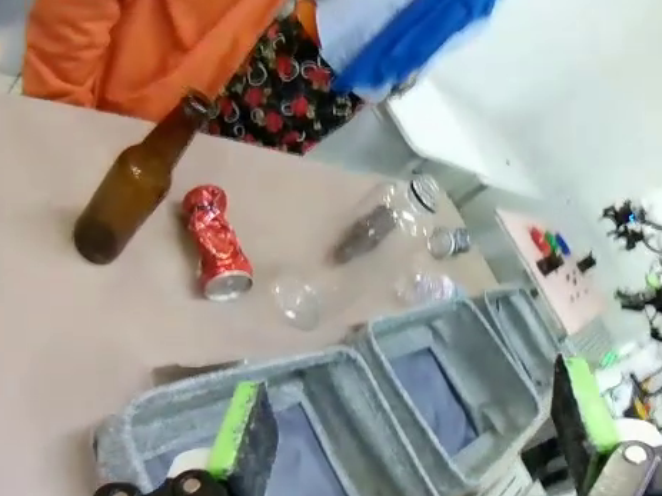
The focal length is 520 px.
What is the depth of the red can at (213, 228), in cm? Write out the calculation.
Real span ≈ 12.4 cm
Edges: (203, 186), (230, 298)
Apparent span = √((230 − 203)² + (298 − 186)²) = 115 px
Distance = focal length × real span ÷ apparent span = 520 × 12.4 ÷ 115 = 56.1 cm
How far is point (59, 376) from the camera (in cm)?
34.2
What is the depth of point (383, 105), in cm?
143.9
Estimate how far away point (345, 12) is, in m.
1.133
